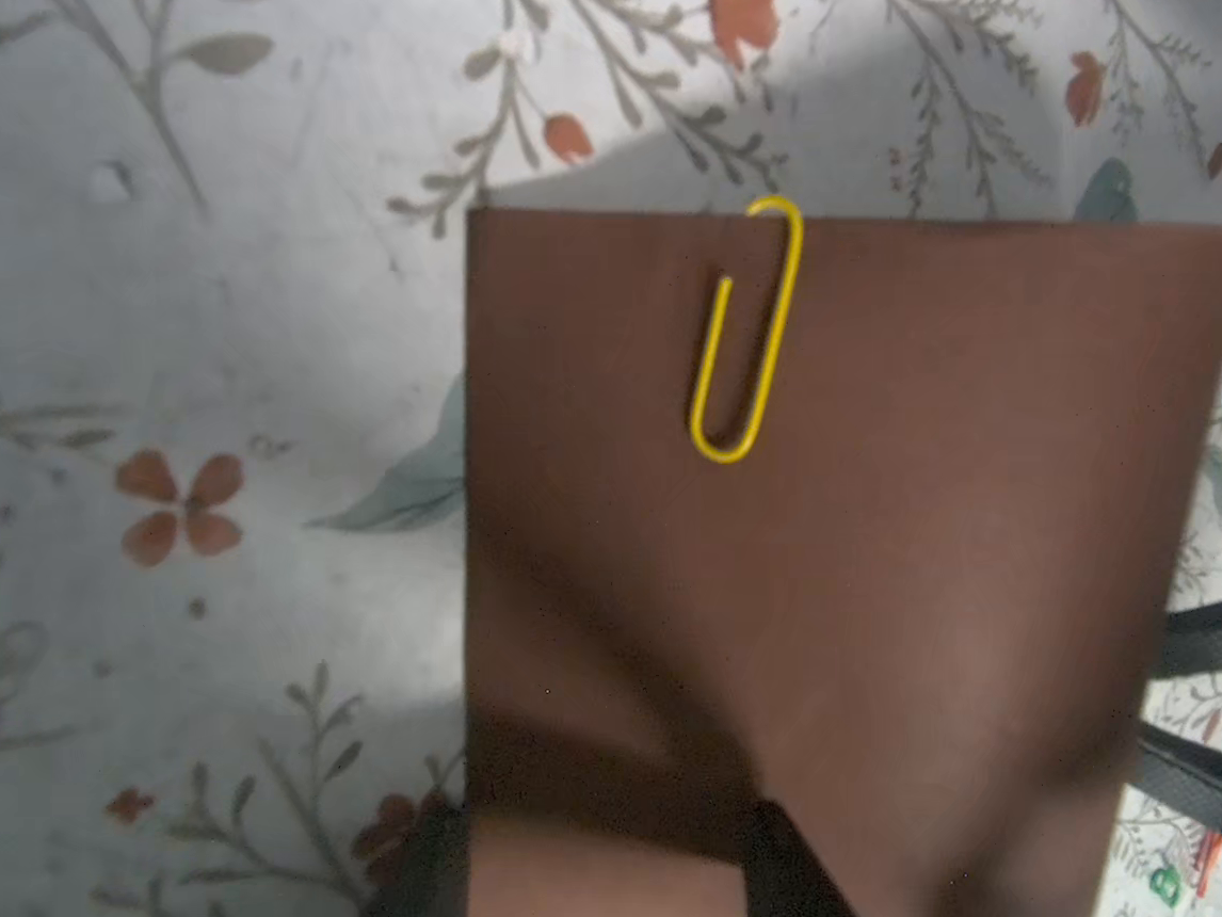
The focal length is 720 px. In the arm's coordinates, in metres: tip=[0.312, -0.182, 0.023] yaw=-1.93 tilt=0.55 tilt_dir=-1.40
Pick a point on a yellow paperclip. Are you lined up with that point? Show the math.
Yellow paperclip: pixel (765, 204)
Going straight down, the gripper lands at: (582, 815)
Offset right in the image ≈ 0.033 m
Offset up in the image ≈ 0.078 m
Image right, in the arm's axes = (cos(yaw), sin(yaw)) = (cos(-1.93), sin(-1.93)) = (-0.352, -0.936)
Image up, in the arm's axes = (-sin(yaw), cos(yaw)) = (0.936, -0.352)
Move = offset right * image right + offset up * image up = 0.033 * (-0.352, -0.936) + 0.078 * (0.936, -0.352) = (0.061, -0.058) m
New position = tip + move = (0.312, -0.182) + (0.061, -0.058) = (0.373, -0.240) m
Distance to move = sqrt(0.061^2 + (-0.058)^2) = 0.084 m
Lined up (within 0.02 m)? 0.084 >= 0.02, so no
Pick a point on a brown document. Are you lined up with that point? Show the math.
Brown document: pixel (665, 643)
Going straight down, the gripper lands at: (582, 815)
Offset right in the image ≈ 0.012 m
Offset up in the image ≈ 0.023 m
Image right, in the arm's axes = (cos(yaw), sin(yaw)) = (cos(-1.93), sin(-1.93)) = (-0.352, -0.936)
Image up, in the arm's axes = (-sin(yaw), cos(yaw)) = (0.936, -0.352)
Move = offset right * image right + offset up * image up = 0.012 * (-0.352, -0.936) + 0.023 * (0.936, -0.352) = (0.017, -0.019) m
New position = tip + move = (0.312, -0.182) + (0.017, -0.019) = (0.329, -0.201) m
Distance to move = sqrt(0.017^2 + (-0.019)^2) = 0.025 m
Lined up (within 0.02 m)? 0.025 >= 0.02, so no
